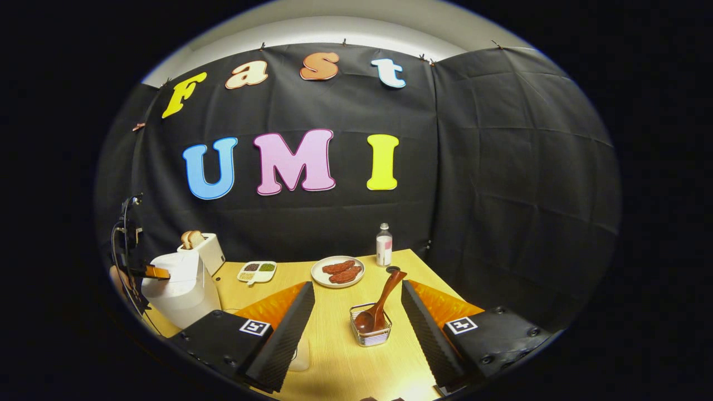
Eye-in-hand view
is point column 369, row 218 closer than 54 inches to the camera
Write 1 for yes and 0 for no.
1

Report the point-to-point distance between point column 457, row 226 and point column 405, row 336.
~29.4 inches.

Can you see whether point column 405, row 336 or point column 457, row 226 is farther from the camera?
Point column 457, row 226.

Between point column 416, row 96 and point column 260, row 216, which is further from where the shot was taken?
Point column 416, row 96.

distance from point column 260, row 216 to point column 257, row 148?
~13.5 inches.

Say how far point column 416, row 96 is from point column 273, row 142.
~33.4 inches.

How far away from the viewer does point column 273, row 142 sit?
~26.3 inches.

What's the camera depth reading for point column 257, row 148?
~25.7 inches.

